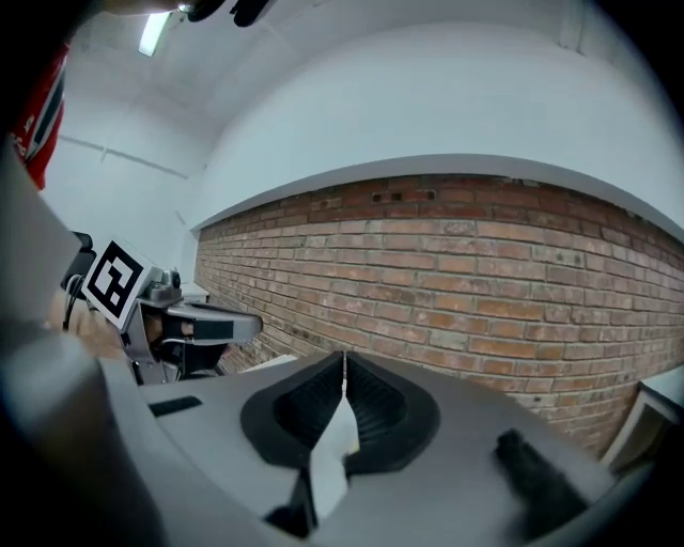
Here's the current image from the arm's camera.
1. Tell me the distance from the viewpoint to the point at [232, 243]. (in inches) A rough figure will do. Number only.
45
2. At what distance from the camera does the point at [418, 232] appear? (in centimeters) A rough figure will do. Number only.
50
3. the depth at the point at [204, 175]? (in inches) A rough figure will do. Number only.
63
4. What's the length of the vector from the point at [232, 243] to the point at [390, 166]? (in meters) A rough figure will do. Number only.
1.25
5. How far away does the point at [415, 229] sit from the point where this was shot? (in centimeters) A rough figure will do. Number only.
51
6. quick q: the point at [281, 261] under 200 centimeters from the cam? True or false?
true
